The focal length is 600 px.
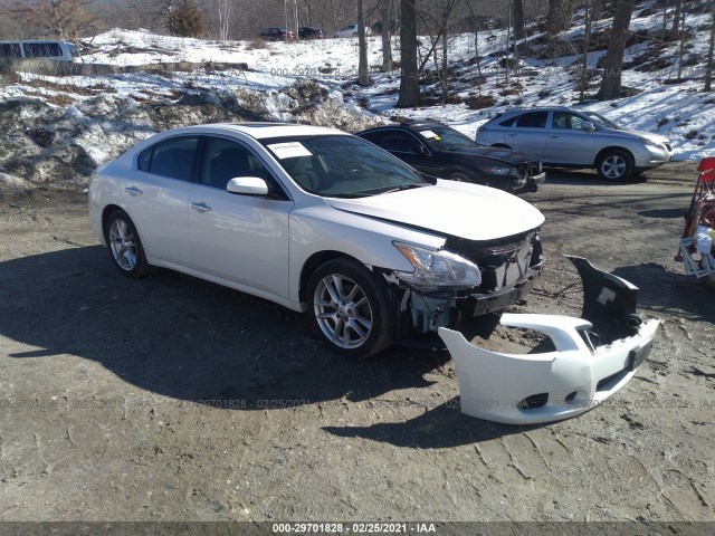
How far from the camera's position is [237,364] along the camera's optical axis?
14.2 feet

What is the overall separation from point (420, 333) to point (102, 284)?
3.65m

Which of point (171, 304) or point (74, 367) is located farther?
point (171, 304)

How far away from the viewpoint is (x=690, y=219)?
5.97m

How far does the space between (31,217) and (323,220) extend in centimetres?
674

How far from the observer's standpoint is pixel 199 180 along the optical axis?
5250mm

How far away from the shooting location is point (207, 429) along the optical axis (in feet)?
11.6

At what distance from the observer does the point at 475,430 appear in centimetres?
349

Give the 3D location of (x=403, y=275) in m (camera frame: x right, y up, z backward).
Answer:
(0.30, -0.05, -3.86)

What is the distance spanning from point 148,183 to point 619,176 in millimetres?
10153

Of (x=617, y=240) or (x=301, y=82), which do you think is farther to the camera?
(x=301, y=82)

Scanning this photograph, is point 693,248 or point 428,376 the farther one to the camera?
point 693,248

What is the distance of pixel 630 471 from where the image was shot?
3.12m

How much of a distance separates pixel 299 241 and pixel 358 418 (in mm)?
1407

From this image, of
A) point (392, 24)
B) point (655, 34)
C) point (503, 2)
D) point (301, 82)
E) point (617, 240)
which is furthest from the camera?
point (392, 24)

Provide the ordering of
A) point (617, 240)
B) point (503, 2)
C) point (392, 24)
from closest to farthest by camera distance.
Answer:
point (617, 240) → point (503, 2) → point (392, 24)

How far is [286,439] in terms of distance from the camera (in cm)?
344

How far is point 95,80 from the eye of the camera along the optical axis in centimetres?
1634

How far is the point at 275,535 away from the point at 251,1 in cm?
7170

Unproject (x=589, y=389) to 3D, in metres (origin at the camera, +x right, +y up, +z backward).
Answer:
(1.33, -0.70, -3.45)

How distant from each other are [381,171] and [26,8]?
4190cm

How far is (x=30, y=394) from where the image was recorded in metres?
3.94

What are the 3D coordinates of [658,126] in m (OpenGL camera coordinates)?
(8.72, 4.09, -17.39)
